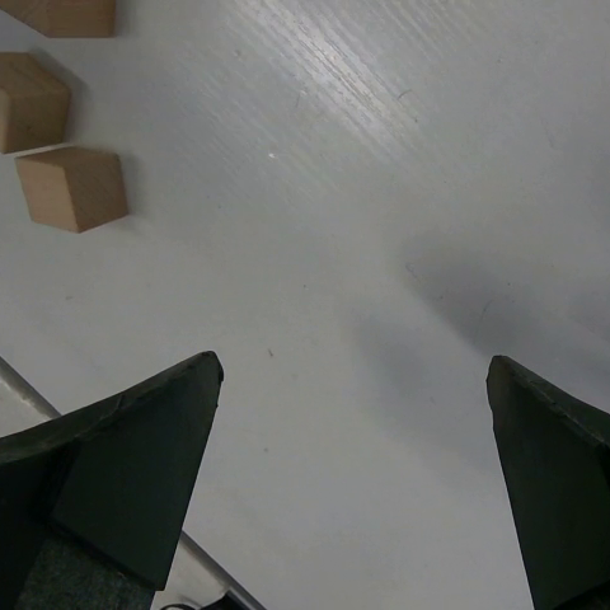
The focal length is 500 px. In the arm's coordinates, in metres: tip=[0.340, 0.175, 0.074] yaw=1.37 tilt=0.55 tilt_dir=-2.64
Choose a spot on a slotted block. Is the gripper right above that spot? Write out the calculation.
Slotted block: at (56, 18)
Spot straight below the gripper: (415, 283)
Offset right in the picture ~ -0.139 m
Offset up in the picture ~ 0.097 m
Picture right, in the arm's axes = (cos(yaw), sin(yaw)) = (cos(1.37), sin(1.37)) = (0.199, 0.980)
Picture up, in the arm's axes = (-sin(yaw), cos(yaw)) = (-0.980, 0.199)
Move = offset right * picture right + offset up * picture up = -0.139 * (0.199, 0.980) + 0.097 * (-0.980, 0.199) = (-0.123, -0.117) m
Target = tip + move = (0.340, 0.175) + (-0.123, -0.117) = (0.217, 0.058) m
Length of the move = sqrt((-0.123)**2 + (-0.117)**2) = 0.170 m
Lined up (within 0.02 m)? 0.170 >= 0.02, so no
